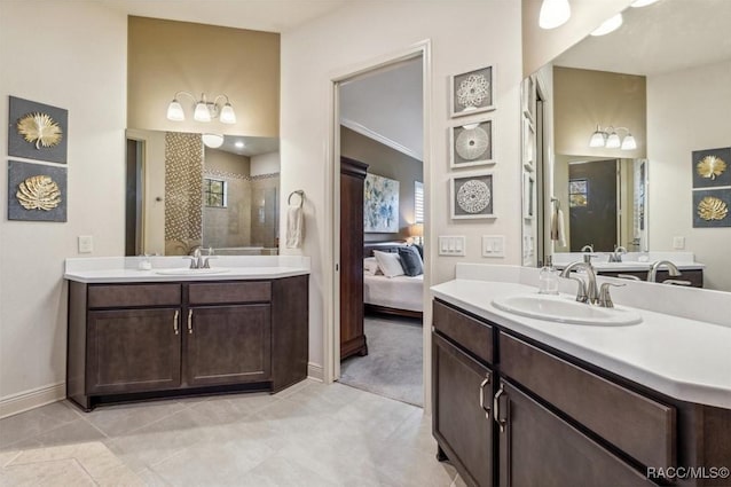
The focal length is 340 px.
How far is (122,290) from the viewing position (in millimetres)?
2129

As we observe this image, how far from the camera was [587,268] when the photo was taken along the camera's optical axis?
4.39ft

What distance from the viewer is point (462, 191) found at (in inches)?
79.2

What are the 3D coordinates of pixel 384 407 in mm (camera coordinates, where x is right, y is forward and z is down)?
(125, 2234, 1081)

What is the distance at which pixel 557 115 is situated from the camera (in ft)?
5.37

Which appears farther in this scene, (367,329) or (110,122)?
(367,329)

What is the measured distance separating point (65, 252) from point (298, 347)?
1.73m

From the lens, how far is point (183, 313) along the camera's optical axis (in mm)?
2214

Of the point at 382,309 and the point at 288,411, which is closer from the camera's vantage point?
the point at 288,411

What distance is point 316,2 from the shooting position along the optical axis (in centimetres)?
250

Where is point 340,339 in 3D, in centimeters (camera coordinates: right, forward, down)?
(-21, 295, 84)

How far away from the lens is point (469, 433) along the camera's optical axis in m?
1.34

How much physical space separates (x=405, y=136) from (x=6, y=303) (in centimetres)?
488

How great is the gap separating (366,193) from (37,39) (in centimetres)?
361

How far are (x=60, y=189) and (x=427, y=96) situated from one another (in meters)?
2.52

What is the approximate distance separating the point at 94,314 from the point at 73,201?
842 mm

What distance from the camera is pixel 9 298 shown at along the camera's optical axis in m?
2.11

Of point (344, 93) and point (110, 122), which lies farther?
point (344, 93)

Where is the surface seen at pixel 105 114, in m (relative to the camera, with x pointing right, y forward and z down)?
(-1.92, 2.51, -0.96)

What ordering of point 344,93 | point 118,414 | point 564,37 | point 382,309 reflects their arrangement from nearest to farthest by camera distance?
point 564,37
point 118,414
point 344,93
point 382,309

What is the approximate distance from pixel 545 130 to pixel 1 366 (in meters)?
3.44

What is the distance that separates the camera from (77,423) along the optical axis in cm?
200

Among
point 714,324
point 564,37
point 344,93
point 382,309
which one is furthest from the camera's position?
point 382,309
